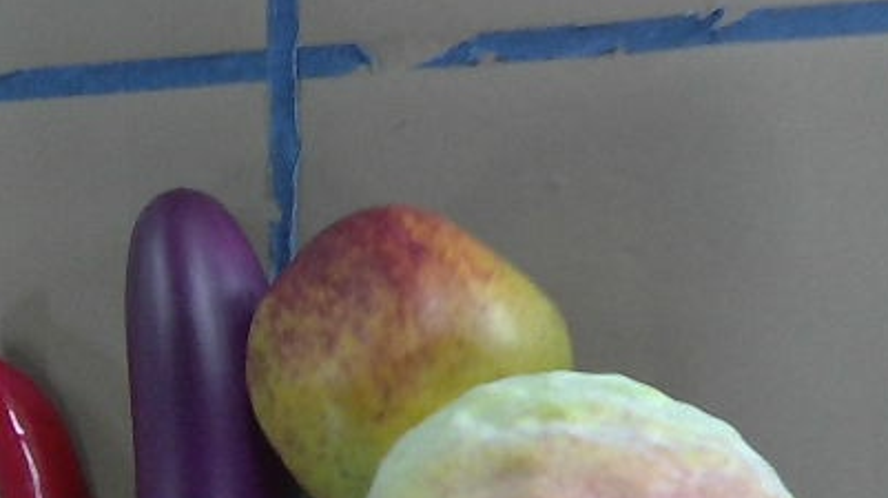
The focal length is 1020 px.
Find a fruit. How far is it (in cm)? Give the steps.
Location: (393, 315)
Edge pixels: (267, 431), (501, 257)
Span in pixels = sqrt((501 - 267)^2 + (431 - 257)^2) = 292 px
Real span ≈ 6.8 cm
Distance = focal length * real span / span in pixels = 1020 * 6.8 / 292 = 23.8 cm
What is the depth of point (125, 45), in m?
0.322
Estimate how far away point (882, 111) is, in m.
0.294
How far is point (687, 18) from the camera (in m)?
0.304
